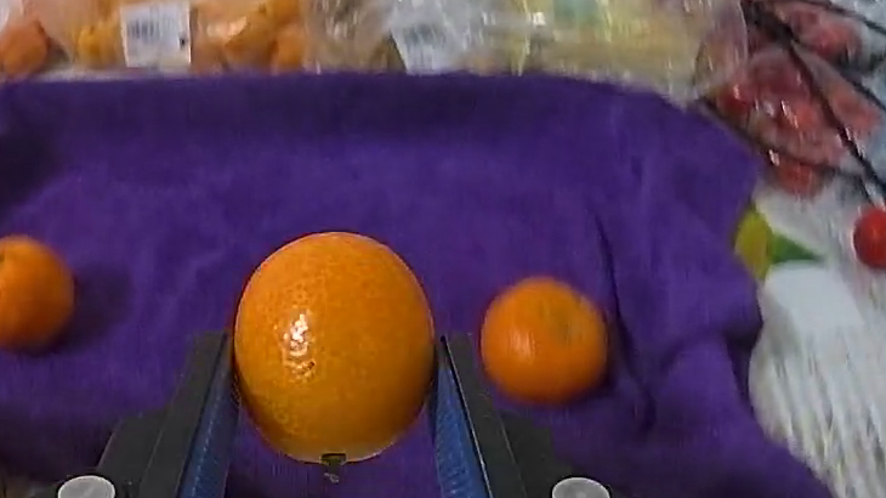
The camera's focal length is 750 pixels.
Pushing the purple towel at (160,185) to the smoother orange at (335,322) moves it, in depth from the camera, closer
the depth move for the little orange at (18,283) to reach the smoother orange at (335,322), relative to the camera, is closer
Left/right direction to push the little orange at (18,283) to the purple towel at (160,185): right.
